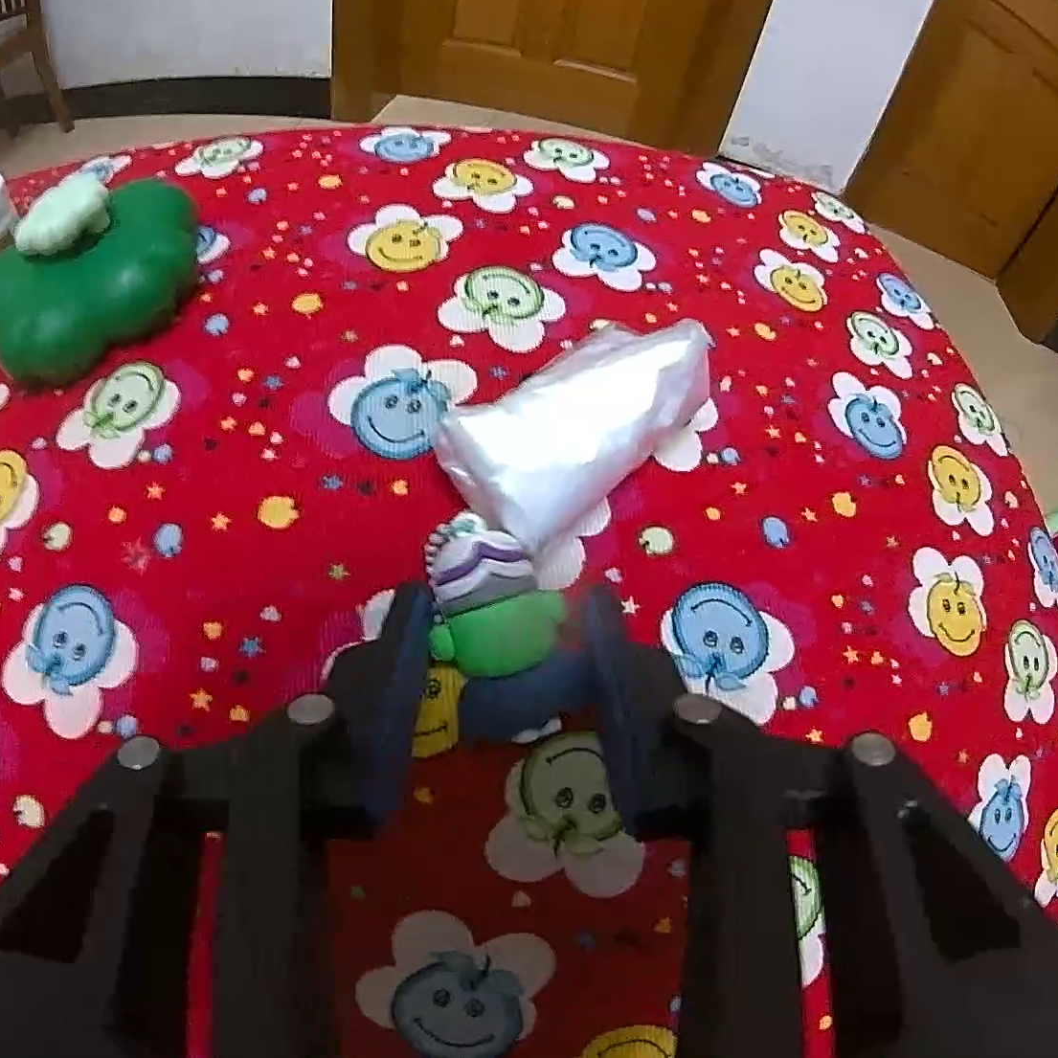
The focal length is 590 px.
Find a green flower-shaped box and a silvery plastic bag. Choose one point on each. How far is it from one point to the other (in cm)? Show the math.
Green flower-shaped box: pixel (48, 313), depth ~ 13.6 cm
Silvery plastic bag: pixel (537, 456), depth ~ 12.6 cm
Offset across the image ~ 15.4 cm
Depth offset = 13.6 - 12.6 = 1.0 cm
Distance = sqrt(offset across the image**2 + depth offset**2) = sqrt(15.4**2 + 1.0**2) = 15.4 cm
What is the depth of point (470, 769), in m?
0.108
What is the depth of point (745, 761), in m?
0.065
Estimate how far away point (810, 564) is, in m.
0.146
